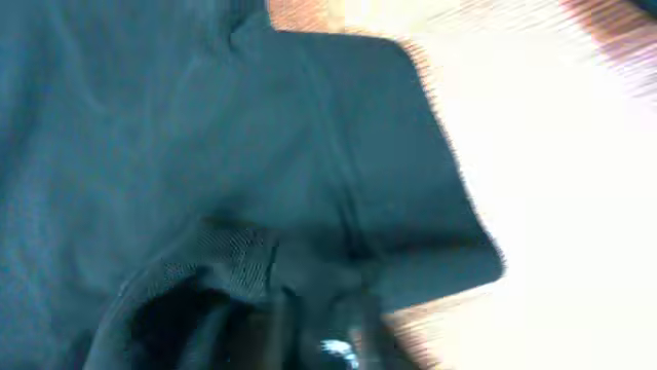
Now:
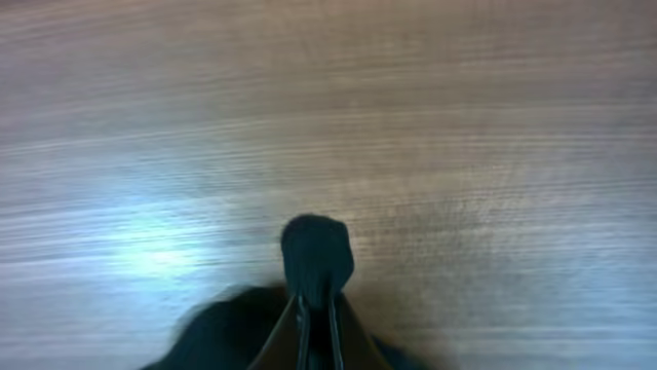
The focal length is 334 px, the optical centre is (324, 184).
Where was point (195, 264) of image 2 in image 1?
out of view
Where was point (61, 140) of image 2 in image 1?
out of view
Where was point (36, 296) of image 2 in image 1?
out of view
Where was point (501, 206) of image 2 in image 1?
out of view
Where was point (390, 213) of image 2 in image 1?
out of view
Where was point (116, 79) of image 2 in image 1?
out of view
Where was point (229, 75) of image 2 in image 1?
out of view
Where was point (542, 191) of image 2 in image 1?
out of view
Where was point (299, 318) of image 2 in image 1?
on the gripper
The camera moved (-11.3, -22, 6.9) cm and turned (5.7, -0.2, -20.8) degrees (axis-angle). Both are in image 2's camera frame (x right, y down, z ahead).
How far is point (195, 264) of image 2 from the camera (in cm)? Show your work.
Match in image 1: out of view, so can't triangulate
Depth by eye ≈ 17.2 cm
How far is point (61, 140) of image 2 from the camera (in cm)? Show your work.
Match in image 1: out of view, so can't triangulate
Depth by eye ≈ 19.4 cm
